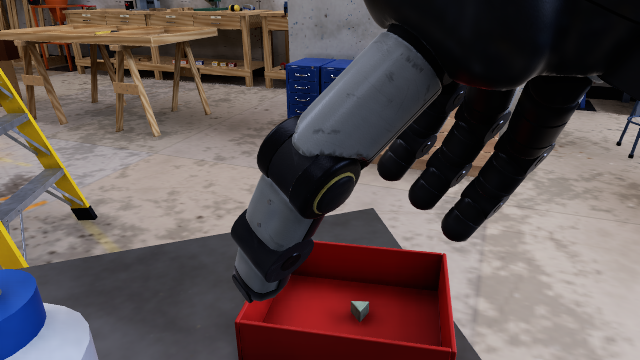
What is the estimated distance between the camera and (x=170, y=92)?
5459mm

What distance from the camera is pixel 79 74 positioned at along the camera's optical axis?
6686 mm

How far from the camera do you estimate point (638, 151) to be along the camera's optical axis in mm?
3374

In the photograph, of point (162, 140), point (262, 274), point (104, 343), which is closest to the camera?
point (262, 274)

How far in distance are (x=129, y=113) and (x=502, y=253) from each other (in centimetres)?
387.4

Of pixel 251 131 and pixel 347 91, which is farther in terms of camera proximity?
pixel 251 131

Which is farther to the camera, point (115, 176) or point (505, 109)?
point (115, 176)

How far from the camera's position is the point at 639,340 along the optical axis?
1582 millimetres

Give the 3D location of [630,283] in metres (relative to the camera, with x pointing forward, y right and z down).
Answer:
(1.884, 1.319, 0.440)

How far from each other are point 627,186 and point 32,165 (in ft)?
13.29

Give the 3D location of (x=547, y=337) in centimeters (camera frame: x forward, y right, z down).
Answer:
(160.0, 82.1, 56.8)

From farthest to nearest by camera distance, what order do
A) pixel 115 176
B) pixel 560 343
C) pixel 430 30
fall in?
1. pixel 115 176
2. pixel 560 343
3. pixel 430 30

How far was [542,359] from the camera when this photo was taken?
4.941 ft

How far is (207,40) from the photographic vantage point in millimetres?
6481

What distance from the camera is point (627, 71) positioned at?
0.15 metres

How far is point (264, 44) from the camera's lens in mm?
5417

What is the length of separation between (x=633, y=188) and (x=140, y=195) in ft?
10.04

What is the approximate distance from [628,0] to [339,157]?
99 mm

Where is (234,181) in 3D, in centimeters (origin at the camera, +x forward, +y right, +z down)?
(292.1, -56.3, 1.0)

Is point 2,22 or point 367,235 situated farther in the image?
point 2,22

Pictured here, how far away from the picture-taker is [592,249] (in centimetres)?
212.9

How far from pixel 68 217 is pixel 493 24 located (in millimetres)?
2777

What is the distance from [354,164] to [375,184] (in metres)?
2.72
